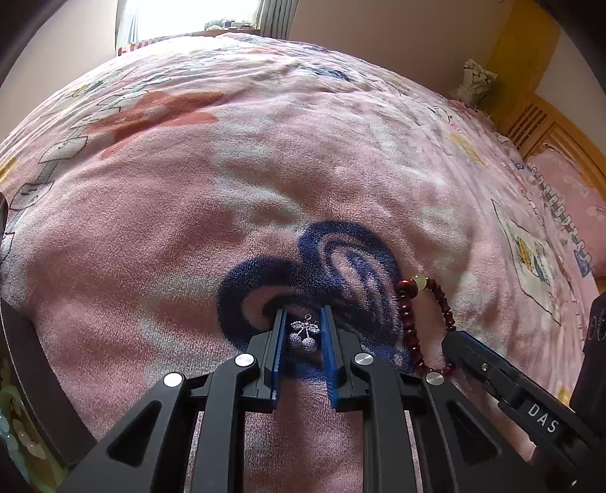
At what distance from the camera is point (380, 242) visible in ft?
0.49

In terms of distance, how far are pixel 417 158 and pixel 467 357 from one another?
9.10 inches

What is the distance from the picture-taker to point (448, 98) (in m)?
1.10

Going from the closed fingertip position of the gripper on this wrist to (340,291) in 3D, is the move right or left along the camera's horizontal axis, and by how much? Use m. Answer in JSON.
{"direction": "right", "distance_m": 0.022}

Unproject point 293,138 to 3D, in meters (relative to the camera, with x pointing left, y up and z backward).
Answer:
(0.007, 0.107, -0.184)

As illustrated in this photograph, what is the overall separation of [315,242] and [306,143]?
102 mm

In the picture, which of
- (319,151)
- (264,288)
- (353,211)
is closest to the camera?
(264,288)

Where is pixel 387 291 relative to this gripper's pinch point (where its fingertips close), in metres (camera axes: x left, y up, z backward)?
(-0.053, 0.016, -0.005)

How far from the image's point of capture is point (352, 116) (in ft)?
0.88

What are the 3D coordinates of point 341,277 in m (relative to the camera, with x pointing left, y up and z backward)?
(-0.023, -0.009, -0.132)

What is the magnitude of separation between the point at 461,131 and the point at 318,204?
0.67 m

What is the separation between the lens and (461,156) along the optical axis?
32.5cm

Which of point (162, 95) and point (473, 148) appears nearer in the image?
point (162, 95)

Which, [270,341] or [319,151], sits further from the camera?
[319,151]

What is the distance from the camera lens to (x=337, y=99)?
0.30 m

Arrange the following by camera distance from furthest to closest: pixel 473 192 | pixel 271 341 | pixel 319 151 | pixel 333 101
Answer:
pixel 333 101 > pixel 473 192 > pixel 319 151 > pixel 271 341

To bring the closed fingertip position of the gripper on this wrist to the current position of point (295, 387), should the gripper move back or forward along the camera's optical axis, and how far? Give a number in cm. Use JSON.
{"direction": "back", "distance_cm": 3.4}

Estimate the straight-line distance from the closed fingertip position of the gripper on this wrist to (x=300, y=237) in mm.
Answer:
49

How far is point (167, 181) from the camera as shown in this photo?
130 millimetres

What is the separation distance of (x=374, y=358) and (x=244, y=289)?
0.07 metres

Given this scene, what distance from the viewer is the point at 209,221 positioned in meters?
0.12

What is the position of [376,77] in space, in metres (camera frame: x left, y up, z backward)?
(-0.242, 0.590, -0.551)

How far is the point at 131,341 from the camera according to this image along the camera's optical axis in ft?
0.28

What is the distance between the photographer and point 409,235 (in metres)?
0.16

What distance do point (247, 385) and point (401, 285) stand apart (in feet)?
0.36

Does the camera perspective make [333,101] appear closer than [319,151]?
No

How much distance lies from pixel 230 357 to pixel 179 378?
3.2 cm
